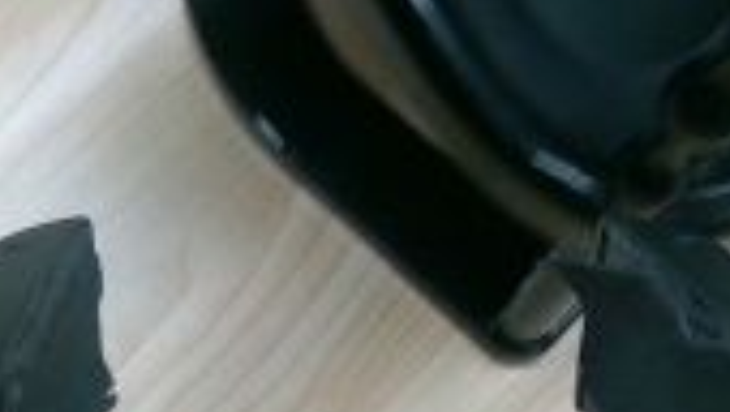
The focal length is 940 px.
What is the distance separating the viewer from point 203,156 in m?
0.324

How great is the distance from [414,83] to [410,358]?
13.0cm

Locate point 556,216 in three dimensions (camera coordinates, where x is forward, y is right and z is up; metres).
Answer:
(0.199, 0.039, -0.003)

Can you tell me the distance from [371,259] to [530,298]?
2.52 inches

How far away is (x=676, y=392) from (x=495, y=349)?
0.690 ft

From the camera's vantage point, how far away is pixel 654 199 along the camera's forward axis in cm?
19.2

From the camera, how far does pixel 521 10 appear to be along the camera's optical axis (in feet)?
0.657

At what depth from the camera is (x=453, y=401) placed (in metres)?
0.298

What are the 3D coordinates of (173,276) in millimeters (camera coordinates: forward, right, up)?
(306, -64, -24)

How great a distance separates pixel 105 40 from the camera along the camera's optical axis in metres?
0.339

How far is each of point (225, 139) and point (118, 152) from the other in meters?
0.038

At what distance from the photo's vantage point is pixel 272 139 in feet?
1.040

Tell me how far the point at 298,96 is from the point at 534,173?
5.67 inches

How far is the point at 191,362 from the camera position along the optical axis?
0.295 meters

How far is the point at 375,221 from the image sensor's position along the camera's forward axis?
309 mm

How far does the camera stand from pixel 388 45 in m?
0.194

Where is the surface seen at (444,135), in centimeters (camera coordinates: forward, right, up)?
(19.8, 1.6, 1.4)

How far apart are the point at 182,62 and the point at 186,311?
3.68 inches
